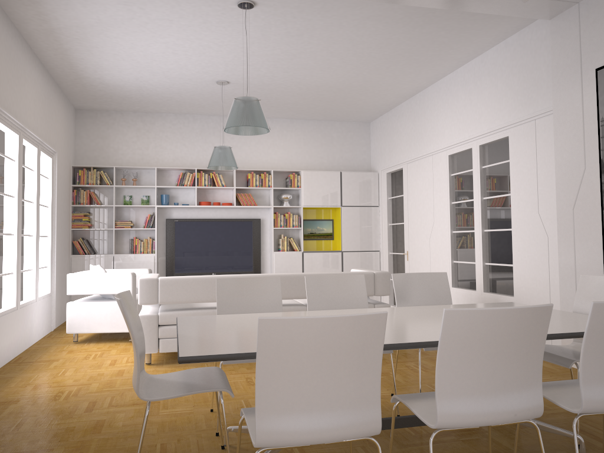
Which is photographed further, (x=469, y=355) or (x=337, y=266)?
(x=337, y=266)

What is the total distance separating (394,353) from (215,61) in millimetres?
4169

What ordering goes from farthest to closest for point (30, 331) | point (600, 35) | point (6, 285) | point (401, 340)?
point (30, 331) > point (6, 285) > point (600, 35) > point (401, 340)

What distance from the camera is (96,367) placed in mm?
5047

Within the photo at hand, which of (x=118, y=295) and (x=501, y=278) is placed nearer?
(x=118, y=295)

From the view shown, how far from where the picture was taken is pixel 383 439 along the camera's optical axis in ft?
10.2

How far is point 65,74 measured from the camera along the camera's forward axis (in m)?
7.13

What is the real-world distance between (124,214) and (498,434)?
24.0ft

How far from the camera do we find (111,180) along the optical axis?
8.95 m

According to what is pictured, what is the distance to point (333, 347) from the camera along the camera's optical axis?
1846 millimetres

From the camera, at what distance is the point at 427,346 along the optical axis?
2.38 meters

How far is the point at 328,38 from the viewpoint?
5956 mm

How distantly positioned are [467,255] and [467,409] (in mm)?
5165

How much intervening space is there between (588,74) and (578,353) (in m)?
2.68

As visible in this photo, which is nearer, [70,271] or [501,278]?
[501,278]

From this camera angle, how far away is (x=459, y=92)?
7035 mm

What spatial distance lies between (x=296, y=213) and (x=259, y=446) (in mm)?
7888

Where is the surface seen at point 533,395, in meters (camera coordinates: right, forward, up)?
(0.93, 2.10, -0.72)

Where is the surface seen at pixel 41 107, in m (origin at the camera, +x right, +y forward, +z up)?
(-3.30, 6.63, 1.37)

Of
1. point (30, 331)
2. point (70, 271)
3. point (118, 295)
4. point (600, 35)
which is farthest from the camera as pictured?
point (70, 271)

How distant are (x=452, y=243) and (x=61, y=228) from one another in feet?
18.7

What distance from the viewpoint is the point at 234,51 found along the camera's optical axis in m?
6.34

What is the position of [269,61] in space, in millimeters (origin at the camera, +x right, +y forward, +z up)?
(-411, 6690, 1976)
